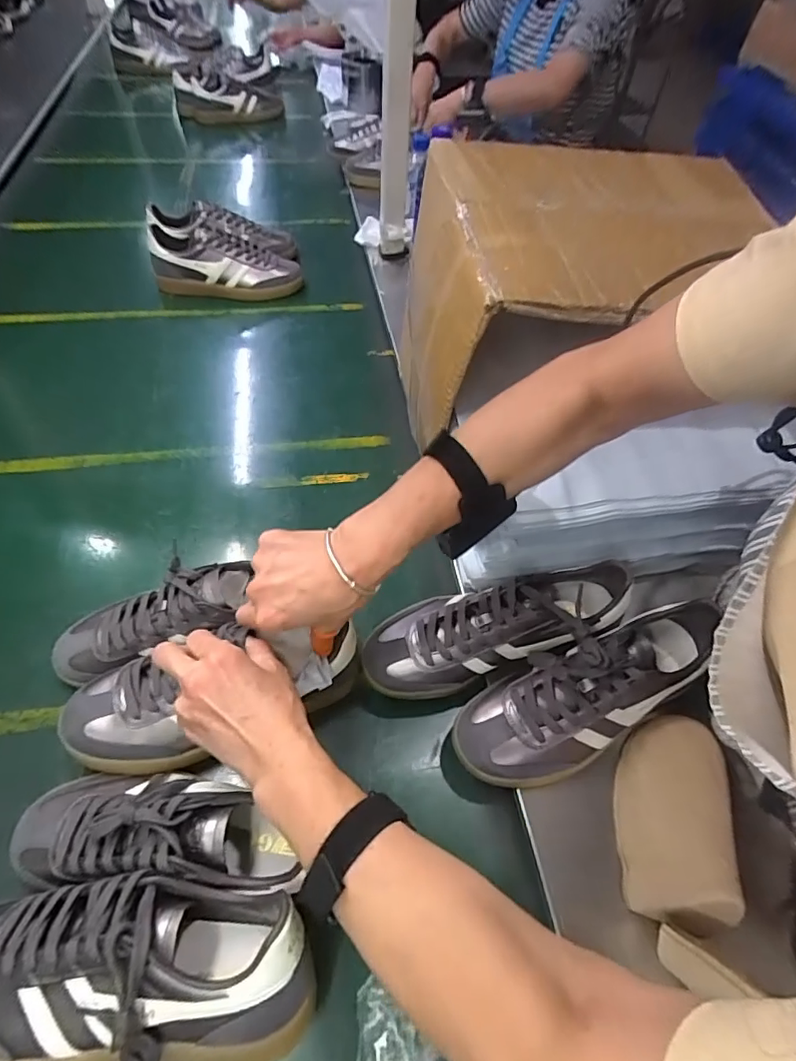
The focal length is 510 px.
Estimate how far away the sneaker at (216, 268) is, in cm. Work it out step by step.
Edge pixels: (152, 258), (302, 272)
Physical size across the line of sight ≈ 27.1 cm
Apparent size = √((302 − 152)² + (272 − 258)²) = 151 px
Depth = focal length × physical size ÷ apparent size = 510 × 27.1 ÷ 151 = 91.5 cm
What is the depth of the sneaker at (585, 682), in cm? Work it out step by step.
Edge pixels: (468, 771), (714, 605)
Physical size across the line of sight ≈ 25.5 cm
Apparent size = √((714 − 468)² + (771 − 605)²) = 297 px
Depth = focal length × physical size ÷ apparent size = 510 × 25.5 ÷ 297 = 43.8 cm
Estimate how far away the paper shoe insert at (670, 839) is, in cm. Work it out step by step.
Edge pixels: (661, 716), (689, 932)
Physical size across the line of sight ≈ 17.6 cm
Apparent size = √((689 − 661)² + (932 − 716)²) = 218 px
Depth = focal length × physical size ÷ apparent size = 510 × 17.6 ÷ 218 = 41.2 cm
